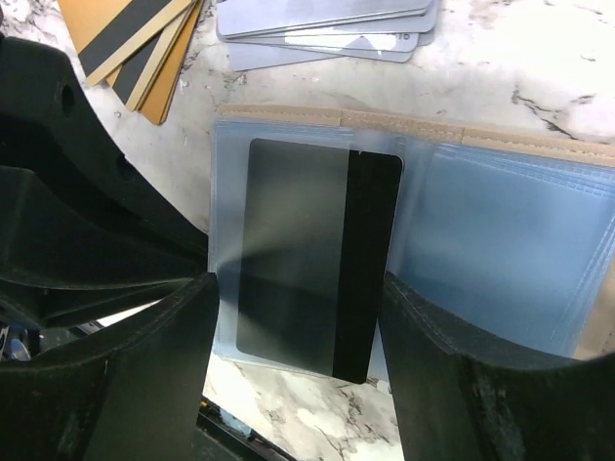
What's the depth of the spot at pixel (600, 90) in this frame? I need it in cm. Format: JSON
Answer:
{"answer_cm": 10.6}
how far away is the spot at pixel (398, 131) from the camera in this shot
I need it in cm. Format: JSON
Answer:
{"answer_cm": 12.9}
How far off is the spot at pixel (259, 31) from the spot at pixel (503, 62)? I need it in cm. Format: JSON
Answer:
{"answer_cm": 8.9}
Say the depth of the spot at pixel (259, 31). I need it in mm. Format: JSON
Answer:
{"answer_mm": 148}
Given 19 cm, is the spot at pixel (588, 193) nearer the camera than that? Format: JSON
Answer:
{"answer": true}
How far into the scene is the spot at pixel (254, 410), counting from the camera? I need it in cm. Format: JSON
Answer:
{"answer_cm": 21.3}
